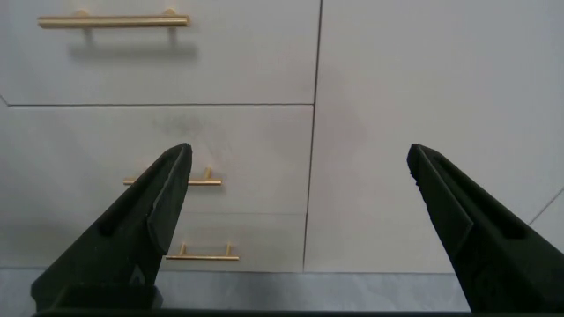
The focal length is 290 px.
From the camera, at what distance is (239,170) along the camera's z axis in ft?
1.484

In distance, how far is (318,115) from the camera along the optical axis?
0.382 metres

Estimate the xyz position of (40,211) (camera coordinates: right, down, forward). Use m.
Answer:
(-0.458, 0.105, 0.549)

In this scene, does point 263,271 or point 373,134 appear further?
point 263,271

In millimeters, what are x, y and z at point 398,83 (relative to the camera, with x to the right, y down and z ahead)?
(144, -90, 346)

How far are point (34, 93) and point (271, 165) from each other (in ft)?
1.044

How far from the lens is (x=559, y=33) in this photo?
0.974 ft

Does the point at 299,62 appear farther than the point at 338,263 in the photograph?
No

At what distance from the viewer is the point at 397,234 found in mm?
591

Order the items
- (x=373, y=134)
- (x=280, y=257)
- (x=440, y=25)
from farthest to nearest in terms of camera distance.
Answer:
(x=280, y=257), (x=373, y=134), (x=440, y=25)

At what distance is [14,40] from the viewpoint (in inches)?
12.06

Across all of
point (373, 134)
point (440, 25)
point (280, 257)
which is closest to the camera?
point (440, 25)

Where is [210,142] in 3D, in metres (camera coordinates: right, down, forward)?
(-0.100, -0.022, 0.413)

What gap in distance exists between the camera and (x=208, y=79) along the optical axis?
13.53 inches

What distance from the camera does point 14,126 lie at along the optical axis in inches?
15.37

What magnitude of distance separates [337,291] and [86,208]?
0.586 m

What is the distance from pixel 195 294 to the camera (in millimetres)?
729

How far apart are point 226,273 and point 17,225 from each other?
18.48 inches

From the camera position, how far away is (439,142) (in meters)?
0.416

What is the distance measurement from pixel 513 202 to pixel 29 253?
41.91 inches

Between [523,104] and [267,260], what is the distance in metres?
0.558

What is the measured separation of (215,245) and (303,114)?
0.383 metres

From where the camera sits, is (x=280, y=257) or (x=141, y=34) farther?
(x=280, y=257)
